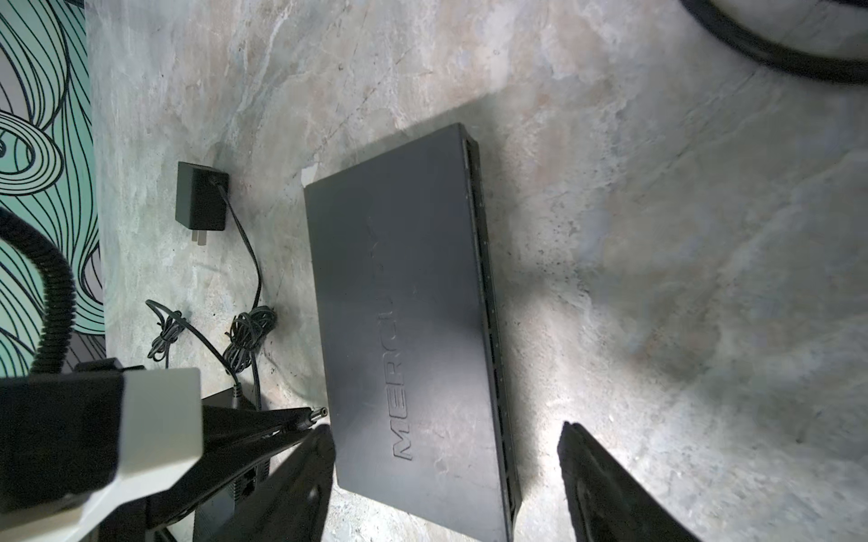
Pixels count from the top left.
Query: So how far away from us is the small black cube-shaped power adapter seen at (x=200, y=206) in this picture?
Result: It's 25.7 cm away.
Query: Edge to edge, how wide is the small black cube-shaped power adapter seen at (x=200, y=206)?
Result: Roughly 3.9 cm.
